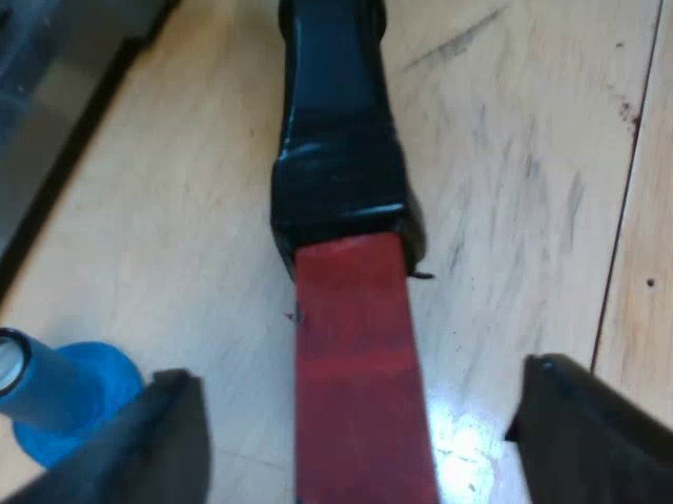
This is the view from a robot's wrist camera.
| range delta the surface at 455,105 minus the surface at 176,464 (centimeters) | 20.7 |
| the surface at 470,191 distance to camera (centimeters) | 29.1 |
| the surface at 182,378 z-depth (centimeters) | 11.0 |
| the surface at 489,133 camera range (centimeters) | 30.1 |
